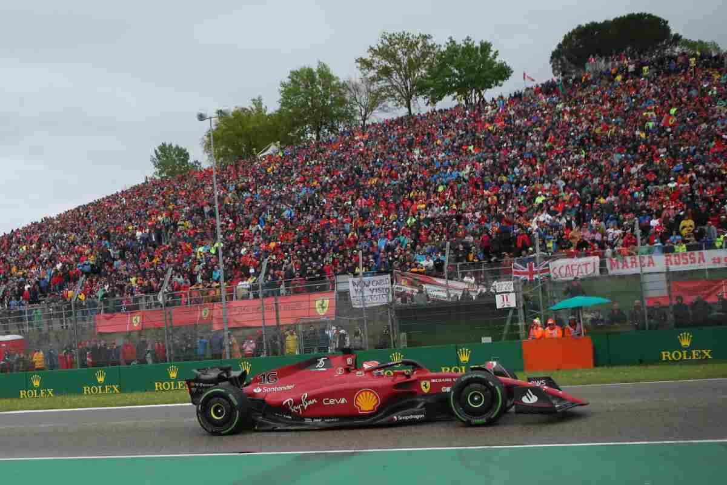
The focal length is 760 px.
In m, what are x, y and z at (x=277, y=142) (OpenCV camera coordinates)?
(-7.88, -9.22, 69.88)

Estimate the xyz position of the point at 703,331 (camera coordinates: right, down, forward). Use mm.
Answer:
(8045, 2113, 17969)

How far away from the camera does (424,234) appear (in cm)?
2938

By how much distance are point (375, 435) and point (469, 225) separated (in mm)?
18771

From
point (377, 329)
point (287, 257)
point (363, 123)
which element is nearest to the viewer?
point (377, 329)

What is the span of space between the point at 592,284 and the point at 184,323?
1191 centimetres

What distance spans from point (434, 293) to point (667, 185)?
1019 centimetres

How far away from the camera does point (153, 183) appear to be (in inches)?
1982

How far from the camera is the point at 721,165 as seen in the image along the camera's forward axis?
26391 mm

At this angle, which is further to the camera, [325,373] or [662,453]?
[325,373]

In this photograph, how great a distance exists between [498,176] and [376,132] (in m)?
12.5

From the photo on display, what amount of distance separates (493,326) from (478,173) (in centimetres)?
1293

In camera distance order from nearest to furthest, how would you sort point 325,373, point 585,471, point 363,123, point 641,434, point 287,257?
point 585,471
point 641,434
point 325,373
point 287,257
point 363,123

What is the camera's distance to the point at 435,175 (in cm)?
3381

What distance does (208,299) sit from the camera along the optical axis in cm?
2319

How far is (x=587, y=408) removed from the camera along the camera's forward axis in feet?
37.5

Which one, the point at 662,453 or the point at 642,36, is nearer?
the point at 662,453

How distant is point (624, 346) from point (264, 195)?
962 inches

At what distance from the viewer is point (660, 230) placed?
939 inches

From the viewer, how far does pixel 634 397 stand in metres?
12.5

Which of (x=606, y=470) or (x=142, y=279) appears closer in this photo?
(x=606, y=470)

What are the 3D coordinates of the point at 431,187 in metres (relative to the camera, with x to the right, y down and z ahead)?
(2.98, -2.40, 33.22)

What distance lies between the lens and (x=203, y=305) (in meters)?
23.0
